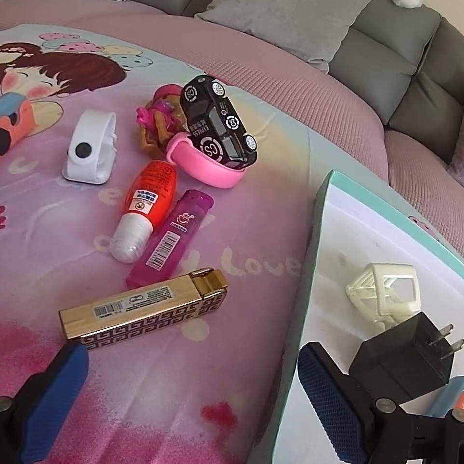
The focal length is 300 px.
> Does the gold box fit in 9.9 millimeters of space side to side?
no
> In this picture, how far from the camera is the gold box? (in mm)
120 millimeters
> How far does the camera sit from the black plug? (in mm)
114 millimeters
